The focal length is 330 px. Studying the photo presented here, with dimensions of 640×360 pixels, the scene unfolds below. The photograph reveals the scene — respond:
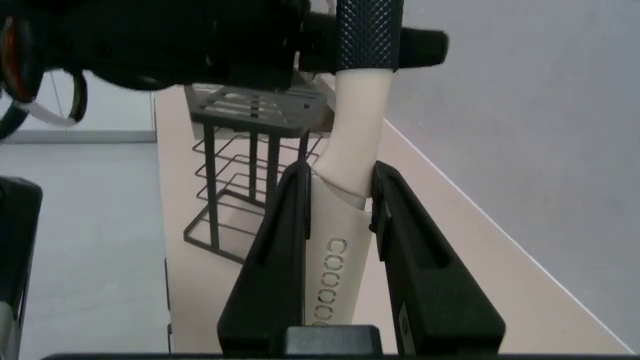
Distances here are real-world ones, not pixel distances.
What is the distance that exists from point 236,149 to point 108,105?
1.283m

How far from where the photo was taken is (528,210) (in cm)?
52.0

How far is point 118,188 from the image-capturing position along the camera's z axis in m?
1.374

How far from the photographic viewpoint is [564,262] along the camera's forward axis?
472 millimetres

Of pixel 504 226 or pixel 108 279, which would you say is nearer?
pixel 504 226

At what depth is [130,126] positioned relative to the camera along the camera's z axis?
155.5 centimetres

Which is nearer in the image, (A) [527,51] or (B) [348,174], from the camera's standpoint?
(B) [348,174]

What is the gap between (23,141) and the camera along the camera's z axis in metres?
1.462

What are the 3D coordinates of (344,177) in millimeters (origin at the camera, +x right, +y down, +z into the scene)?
(9, -1, 109)

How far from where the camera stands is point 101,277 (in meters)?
1.065

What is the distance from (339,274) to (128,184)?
1.508m

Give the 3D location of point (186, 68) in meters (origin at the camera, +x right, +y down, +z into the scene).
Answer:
(-0.055, -0.047, 0.138)

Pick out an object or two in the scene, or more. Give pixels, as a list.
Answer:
- black wire rack (250, 170)

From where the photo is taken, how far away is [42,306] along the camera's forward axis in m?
0.976

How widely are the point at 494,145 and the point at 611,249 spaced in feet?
0.739

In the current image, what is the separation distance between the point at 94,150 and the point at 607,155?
1.816 metres

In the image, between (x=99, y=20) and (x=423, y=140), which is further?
(x=423, y=140)

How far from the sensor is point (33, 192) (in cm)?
43.8
